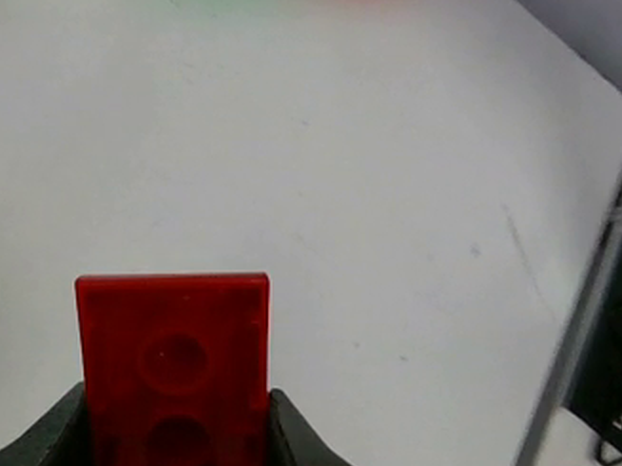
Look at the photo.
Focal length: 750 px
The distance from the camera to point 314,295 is 48.5 centimeters.
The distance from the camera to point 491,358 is 53.6 centimeters.
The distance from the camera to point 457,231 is 57.1 centimeters.
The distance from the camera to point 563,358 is 57.0 centimeters.
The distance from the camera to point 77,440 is 11.3 centimeters.
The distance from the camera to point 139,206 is 45.0 centimeters.
